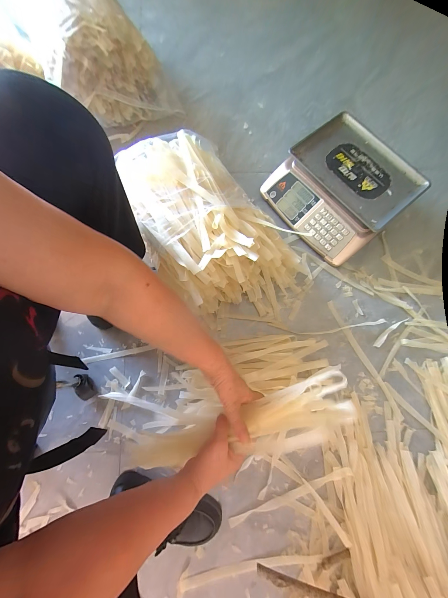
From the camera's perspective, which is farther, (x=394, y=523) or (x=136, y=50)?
(x=136, y=50)

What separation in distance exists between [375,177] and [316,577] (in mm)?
992

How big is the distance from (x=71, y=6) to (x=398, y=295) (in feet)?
3.689

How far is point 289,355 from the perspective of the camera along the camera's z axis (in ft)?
1.967

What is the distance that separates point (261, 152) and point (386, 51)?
667 millimetres

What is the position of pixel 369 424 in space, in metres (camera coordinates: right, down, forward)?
(0.376, 0.322, 0.590)

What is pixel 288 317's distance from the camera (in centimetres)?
64.9

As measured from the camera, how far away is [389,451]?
1.847ft

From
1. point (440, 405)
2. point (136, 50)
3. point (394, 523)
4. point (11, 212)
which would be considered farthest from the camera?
point (136, 50)

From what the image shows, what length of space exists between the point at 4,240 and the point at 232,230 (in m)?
0.365

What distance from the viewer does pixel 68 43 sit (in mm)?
601

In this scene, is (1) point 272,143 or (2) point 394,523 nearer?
(2) point 394,523

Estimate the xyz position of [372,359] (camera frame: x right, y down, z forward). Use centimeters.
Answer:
(40.9, 16.6, 62.7)

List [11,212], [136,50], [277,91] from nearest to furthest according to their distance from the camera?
1. [11,212]
2. [136,50]
3. [277,91]

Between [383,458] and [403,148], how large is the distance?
39.53 inches

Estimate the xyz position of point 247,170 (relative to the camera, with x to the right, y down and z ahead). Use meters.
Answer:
(0.079, -0.426, 0.759)

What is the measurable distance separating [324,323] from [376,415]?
26.5 centimetres

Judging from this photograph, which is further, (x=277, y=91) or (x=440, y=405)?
(x=277, y=91)

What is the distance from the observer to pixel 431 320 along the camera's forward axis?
64.5 centimetres

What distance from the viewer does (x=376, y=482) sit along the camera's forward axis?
53.2 cm

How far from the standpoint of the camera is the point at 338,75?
0.820 m

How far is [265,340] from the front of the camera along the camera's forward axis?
60.7cm

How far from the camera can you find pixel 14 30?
72.9 cm
